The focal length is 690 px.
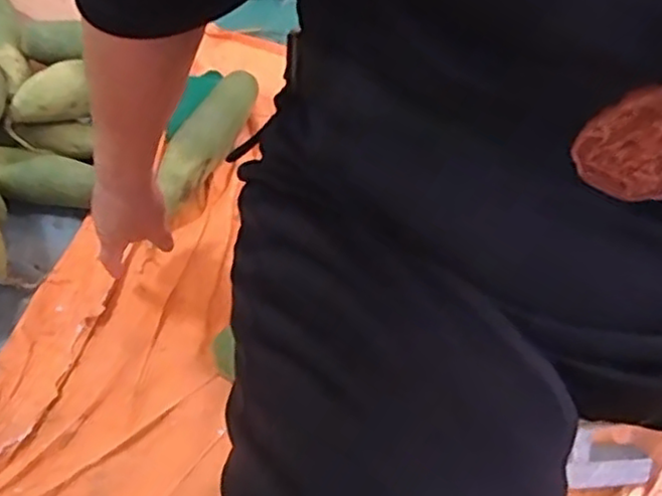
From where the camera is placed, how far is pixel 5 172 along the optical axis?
27.57 inches

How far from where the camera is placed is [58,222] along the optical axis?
0.731 m

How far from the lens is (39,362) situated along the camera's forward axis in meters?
0.627

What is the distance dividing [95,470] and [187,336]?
0.156 m

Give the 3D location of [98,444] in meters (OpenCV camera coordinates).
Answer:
(-0.219, 0.183, 0.600)

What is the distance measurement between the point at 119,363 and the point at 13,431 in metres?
0.116

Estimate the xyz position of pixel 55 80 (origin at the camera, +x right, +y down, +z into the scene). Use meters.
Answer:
(-0.305, -0.182, 0.719)

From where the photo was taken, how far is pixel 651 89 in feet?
0.769

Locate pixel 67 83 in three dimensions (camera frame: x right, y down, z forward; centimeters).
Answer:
(-29.3, -18.0, 72.3)

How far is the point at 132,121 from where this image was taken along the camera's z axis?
438mm

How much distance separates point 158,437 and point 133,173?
25.8 centimetres

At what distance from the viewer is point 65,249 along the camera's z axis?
70.7 centimetres

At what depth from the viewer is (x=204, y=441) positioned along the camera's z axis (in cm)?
61.4

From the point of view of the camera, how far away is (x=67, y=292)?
670 millimetres

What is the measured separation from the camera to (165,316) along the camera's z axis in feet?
2.212
